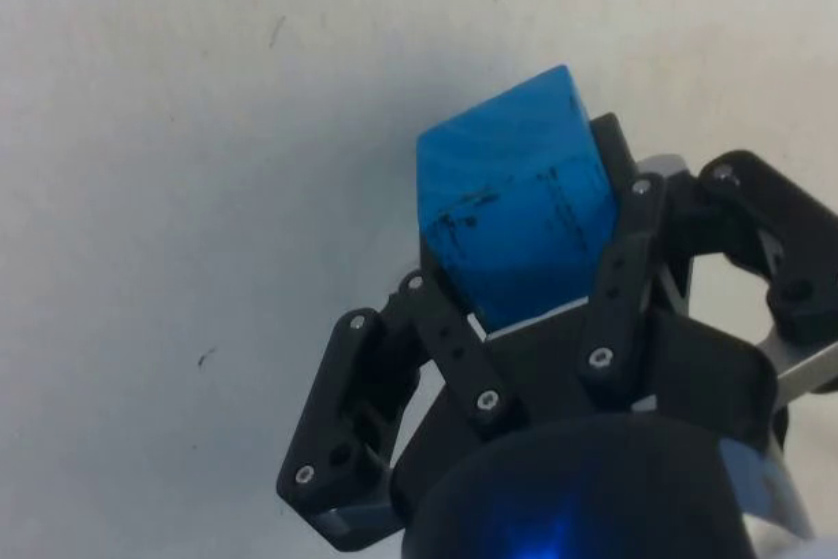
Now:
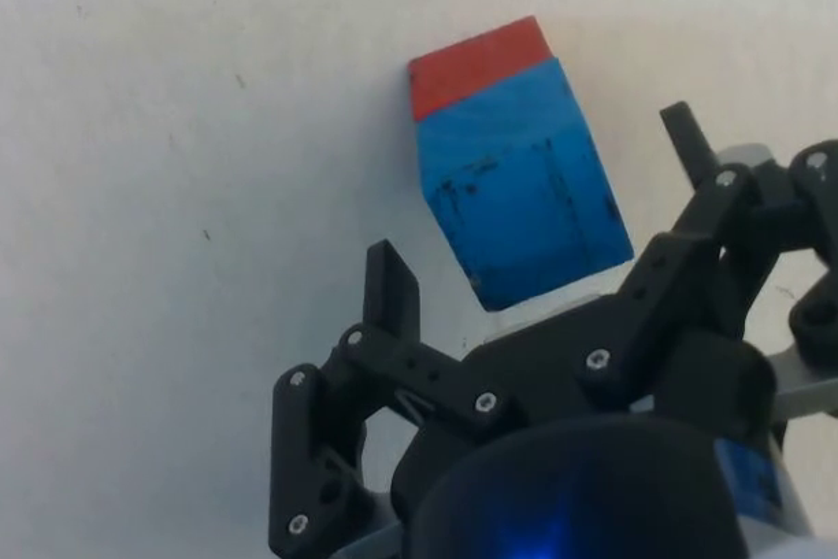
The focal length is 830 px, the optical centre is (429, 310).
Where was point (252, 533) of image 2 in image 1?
[210, 265]
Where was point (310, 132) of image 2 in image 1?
out of view
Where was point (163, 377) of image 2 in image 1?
[106, 14]
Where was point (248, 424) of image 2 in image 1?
[213, 100]
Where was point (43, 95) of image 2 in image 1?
out of view
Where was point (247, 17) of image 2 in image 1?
out of view
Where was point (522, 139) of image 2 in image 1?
moved
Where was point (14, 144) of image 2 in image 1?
out of view
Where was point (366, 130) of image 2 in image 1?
out of view
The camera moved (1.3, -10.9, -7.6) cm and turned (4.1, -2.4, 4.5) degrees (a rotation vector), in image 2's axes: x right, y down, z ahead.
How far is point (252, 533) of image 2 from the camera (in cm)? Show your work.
Match in image 1: (210, 265)
Lens distortion: small
With the camera's turn undone = (210, 265) rotated by (-4.1, 2.4, -4.5) degrees = (246, 340)
Disparity in y = 340 − 533 = -193 px
Pixels from centre = 340 − 310 = 30 px
Depth = (focal length × move down − pixels from centre × move ahead) ÷ disparity = (830 × (-10.9) − 30 × (-7.6)) ÷ (-193) = (-9047 − (-228)) ÷ (-193) = -8819 ÷ (-193) = 45.7 cm
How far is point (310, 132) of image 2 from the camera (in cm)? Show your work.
Match in image 1: out of view, so can't triangulate
Depth by eye ≈ 32.9 cm
